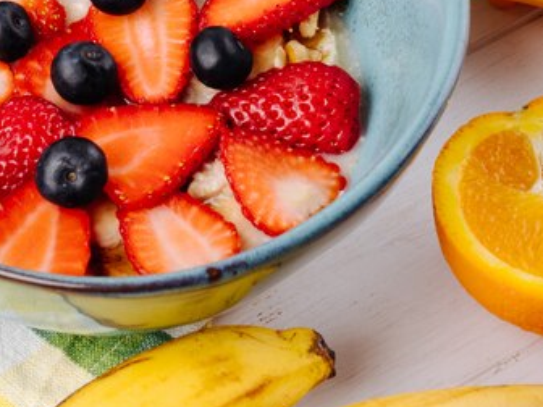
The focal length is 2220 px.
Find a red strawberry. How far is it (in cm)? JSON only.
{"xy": [298, 107], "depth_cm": 50.4}
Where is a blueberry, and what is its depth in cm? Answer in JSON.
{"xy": [71, 172], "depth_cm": 48.2}
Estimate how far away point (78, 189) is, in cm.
48.2
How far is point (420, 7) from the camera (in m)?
0.508
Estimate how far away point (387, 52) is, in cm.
52.0
